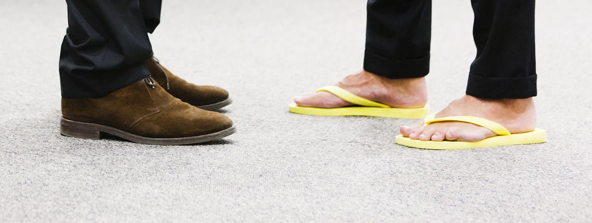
Query: depth of the shoe sole at (x=134, y=138)
No need to be exact.
Result: 1.5 m
Query: depth of the rolled trouser cuff at (x=501, y=87)
No need to be exact.
Result: 1.5 m
Query: depth of the yellow flip flop at (x=484, y=143)
No need to be exact.
Result: 1.5 m
